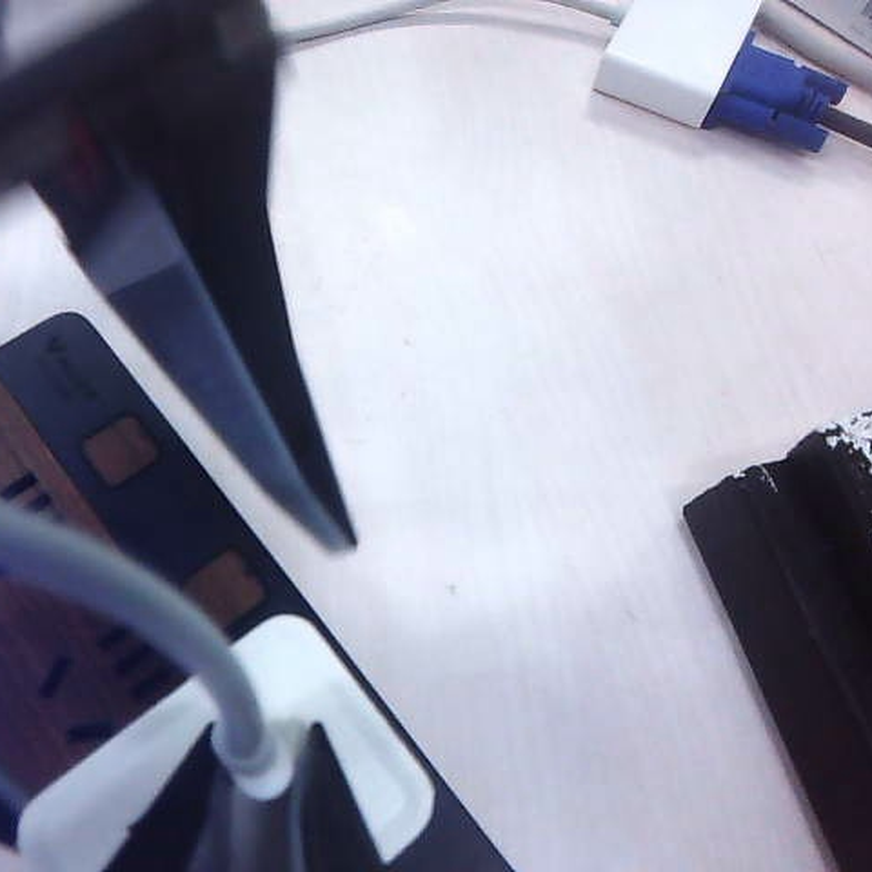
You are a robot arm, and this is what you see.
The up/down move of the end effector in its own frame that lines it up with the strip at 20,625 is 39mm down.
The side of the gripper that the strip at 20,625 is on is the left.
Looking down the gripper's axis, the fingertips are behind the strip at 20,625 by 59mm.
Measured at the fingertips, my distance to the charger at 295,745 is 4mm.
